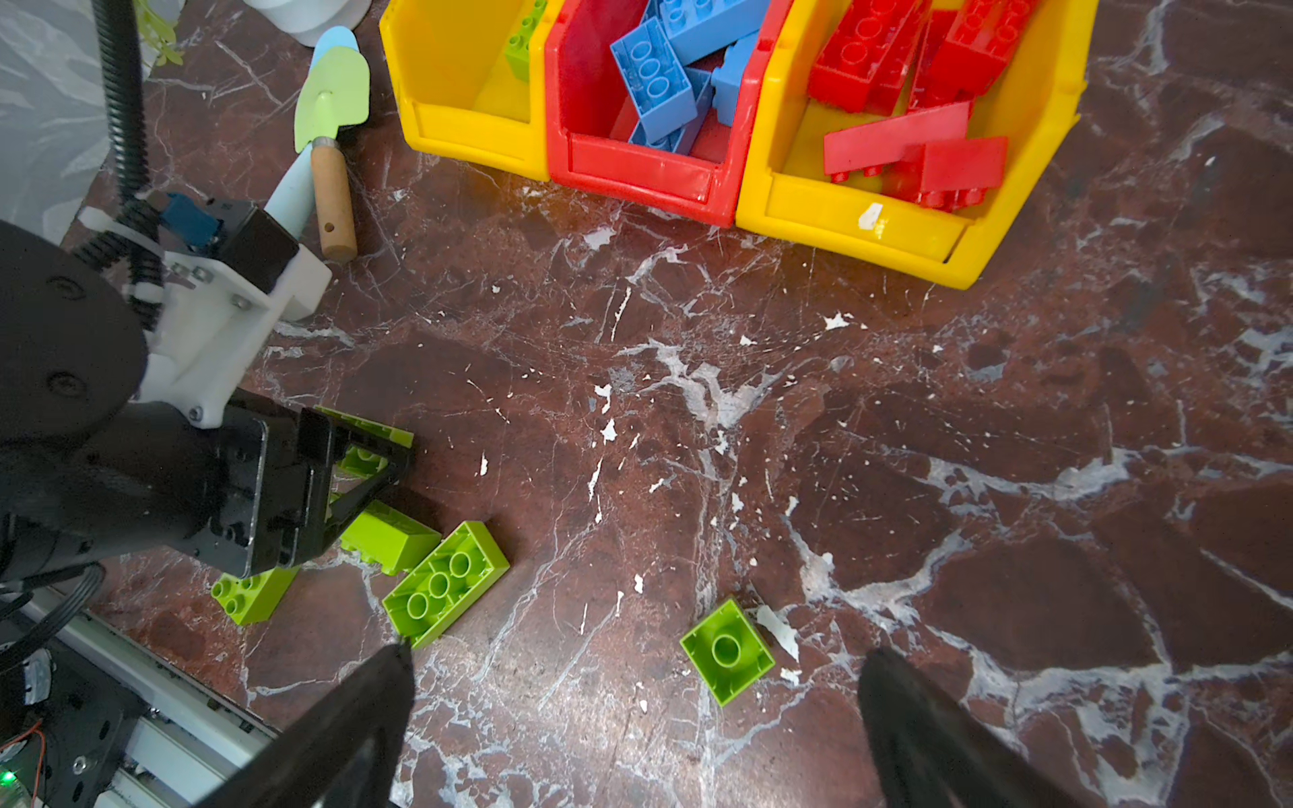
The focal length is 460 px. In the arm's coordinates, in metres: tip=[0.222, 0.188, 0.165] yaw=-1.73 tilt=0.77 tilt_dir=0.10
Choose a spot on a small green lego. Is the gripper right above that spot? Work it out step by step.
Small green lego: at (724, 646)
Where the gripper would land: (697, 590)
Error right in the picture ≈ 0.014 m
Error up in the picture ≈ -0.022 m
Picture right, in the arm's axes = (cos(yaw), sin(yaw)) = (cos(-1.73), sin(-1.73)) = (-0.159, -0.987)
Picture up, in the arm's axes = (-sin(yaw), cos(yaw)) = (0.987, -0.159)
Move = error right × picture right + error up × picture up = 0.014 × (-0.159, -0.987) + (-0.022) × (0.987, -0.159) = (-0.024, -0.010) m
Goal = tip + move = (0.222, 0.188) + (-0.024, -0.010) = (0.198, 0.178) m
Distance to move = √((-0.024)² + (-0.010)²) = 0.026 m
Lined up (within 0.02 m)? 0.026 ≥ 0.02, so no
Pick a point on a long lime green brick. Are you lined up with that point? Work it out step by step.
Long lime green brick: at (465, 565)
Where the gripper would land: (697, 590)
Error right in the picture ≈ -0.130 m
Error up in the picture ≈ 0.013 m
Picture right, in the arm's axes = (cos(yaw), sin(yaw)) = (cos(-1.73), sin(-1.73)) = (-0.159, -0.987)
Picture up, in the arm's axes = (-sin(yaw), cos(yaw)) = (0.987, -0.159)
Move = error right × picture right + error up × picture up = -0.130 × (-0.159, -0.987) + 0.013 × (0.987, -0.159) = (0.034, 0.126) m
Goal = tip + move = (0.222, 0.188) + (0.034, 0.126) = (0.256, 0.314) m
Distance to move = √(0.034² + 0.126²) = 0.131 m
Lined up (within 0.02 m)? 0.131 ≥ 0.02, so no
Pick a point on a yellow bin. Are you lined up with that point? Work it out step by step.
Yellow bin: at (936, 245)
Where the gripper would land: (697, 590)
Error right in the picture ≈ 0.125 m
Error up in the picture ≈ 0.150 m
Picture right, in the arm's axes = (cos(yaw), sin(yaw)) = (cos(-1.73), sin(-1.73)) = (-0.159, -0.987)
Picture up, in the arm's axes = (-sin(yaw), cos(yaw)) = (0.987, -0.159)
Move = error right × picture right + error up × picture up = 0.125 × (-0.159, -0.987) + 0.150 × (0.987, -0.159) = (0.128, -0.147) m
Goal = tip + move = (0.222, 0.188) + (0.128, -0.147) = (0.350, 0.041) m
Distance to move = √(0.128² + (-0.147)²) = 0.195 m
Lined up (within 0.02 m)? 0.195 ≥ 0.02, so no
